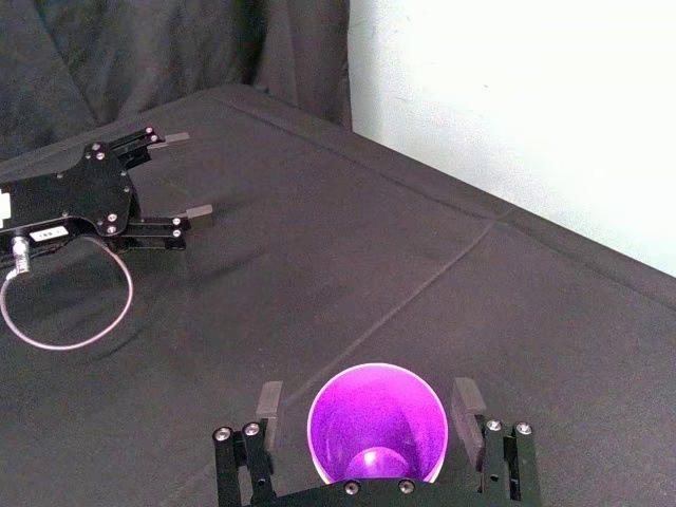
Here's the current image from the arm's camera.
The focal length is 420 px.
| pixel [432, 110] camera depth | 31.8 inches. |
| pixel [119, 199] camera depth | 11.6 inches. |
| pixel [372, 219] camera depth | 17.7 inches. |
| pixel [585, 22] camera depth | 21.2 inches. |
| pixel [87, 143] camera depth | 25.2 inches. |
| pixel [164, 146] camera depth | 13.1 inches. |
